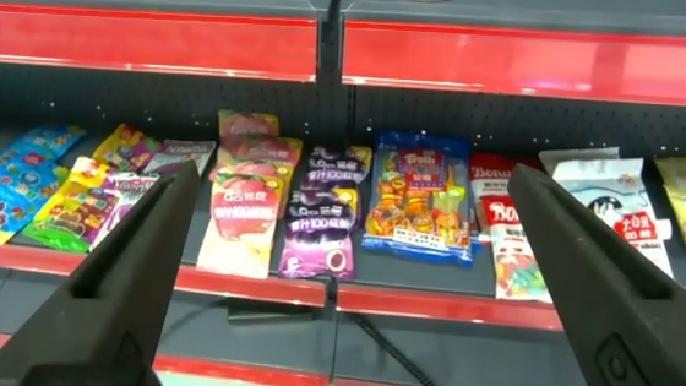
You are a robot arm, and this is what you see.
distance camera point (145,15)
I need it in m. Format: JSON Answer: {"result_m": 0.259}
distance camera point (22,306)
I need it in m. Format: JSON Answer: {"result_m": 0.937}
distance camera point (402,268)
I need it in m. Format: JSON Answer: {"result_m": 0.578}
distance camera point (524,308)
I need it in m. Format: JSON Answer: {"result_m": 0.566}
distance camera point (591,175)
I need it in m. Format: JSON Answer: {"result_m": 0.631}
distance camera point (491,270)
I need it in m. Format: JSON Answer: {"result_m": 0.583}
